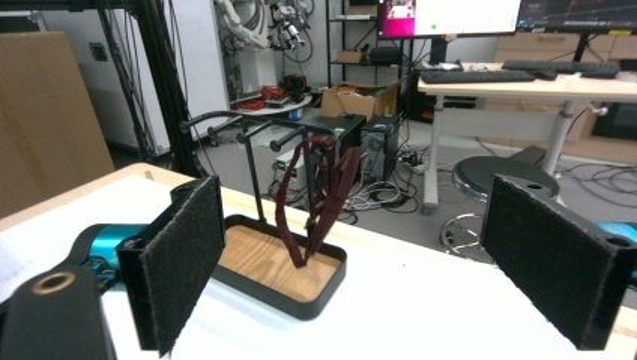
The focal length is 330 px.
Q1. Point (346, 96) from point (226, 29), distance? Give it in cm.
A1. 124.4 cm.

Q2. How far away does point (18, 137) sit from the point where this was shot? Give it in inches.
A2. 61.1 in.

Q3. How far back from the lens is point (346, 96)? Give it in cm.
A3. 258.8 cm.

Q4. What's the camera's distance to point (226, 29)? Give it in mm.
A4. 2835 mm.

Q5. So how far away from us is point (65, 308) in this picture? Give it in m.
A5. 0.051 m.

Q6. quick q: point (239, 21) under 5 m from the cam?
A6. Yes.

